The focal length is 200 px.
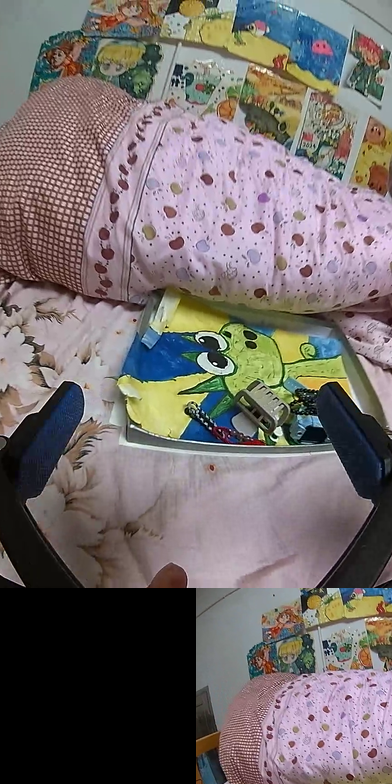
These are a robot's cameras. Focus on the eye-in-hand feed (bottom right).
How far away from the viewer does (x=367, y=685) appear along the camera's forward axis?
1.559 feet

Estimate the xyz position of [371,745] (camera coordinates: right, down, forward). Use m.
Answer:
(0.146, 0.112, 0.340)

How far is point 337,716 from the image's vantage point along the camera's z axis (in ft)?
1.472

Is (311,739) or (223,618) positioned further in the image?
(223,618)

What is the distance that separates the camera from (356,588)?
105.3cm

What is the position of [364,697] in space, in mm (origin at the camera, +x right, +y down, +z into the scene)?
(164, 24, 440)

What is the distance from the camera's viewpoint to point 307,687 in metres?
0.588

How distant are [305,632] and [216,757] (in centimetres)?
124.5

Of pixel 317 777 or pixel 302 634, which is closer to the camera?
pixel 317 777

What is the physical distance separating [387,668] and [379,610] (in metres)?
0.353

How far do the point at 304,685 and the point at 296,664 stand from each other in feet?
2.029

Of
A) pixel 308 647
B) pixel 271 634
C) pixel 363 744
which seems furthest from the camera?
pixel 271 634

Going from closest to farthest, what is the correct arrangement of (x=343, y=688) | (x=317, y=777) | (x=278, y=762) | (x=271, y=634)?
(x=317, y=777) < (x=278, y=762) < (x=343, y=688) < (x=271, y=634)

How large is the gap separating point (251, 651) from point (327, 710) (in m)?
1.001

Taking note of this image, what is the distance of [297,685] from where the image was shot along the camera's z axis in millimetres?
634

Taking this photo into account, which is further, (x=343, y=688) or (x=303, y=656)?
(x=303, y=656)

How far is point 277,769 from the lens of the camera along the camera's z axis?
1.467ft

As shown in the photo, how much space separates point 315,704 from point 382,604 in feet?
2.738

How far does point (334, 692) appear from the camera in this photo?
519 millimetres

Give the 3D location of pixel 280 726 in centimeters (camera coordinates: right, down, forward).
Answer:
(-3.6, 10.3, 50.2)

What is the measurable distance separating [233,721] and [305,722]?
0.287 m

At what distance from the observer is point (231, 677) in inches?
56.41

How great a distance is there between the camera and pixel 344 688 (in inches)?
19.77
